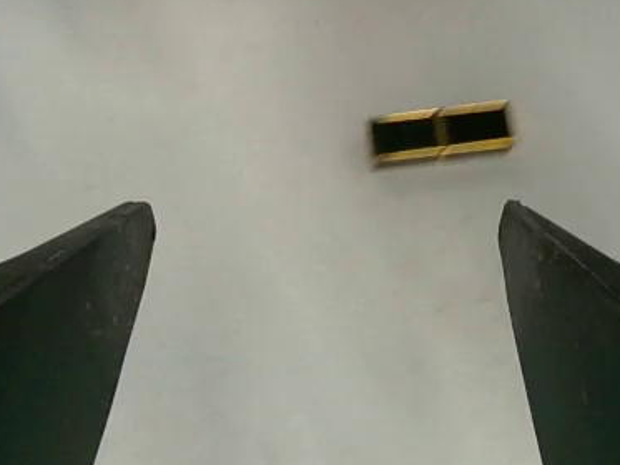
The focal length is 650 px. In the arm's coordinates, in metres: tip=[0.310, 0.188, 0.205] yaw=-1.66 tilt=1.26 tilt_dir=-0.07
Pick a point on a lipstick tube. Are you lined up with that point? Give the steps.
Lipstick tube: at (441, 133)
Spot straight below the gripper: (364, 319)
Error right in the picture ≈ 0.040 m
Error up in the picture ≈ 0.090 m
Picture right, in the arm's axes = (cos(yaw), sin(yaw)) = (cos(-1.66), sin(-1.66)) = (-0.089, -0.996)
Picture up, in the arm's axes = (-sin(yaw), cos(yaw)) = (0.996, -0.089)
Move = error right * picture right + error up * picture up = 0.040 * (-0.089, -0.996) + 0.090 * (0.996, -0.089) = (0.086, -0.048) m
Goal = tip + move = (0.310, 0.188) + (0.086, -0.048) = (0.396, 0.140) m
Length of the move = sqrt(0.086^2 + (-0.048)^2) = 0.098 m
Lined up (within 0.02 m)? 0.098 >= 0.02, so no
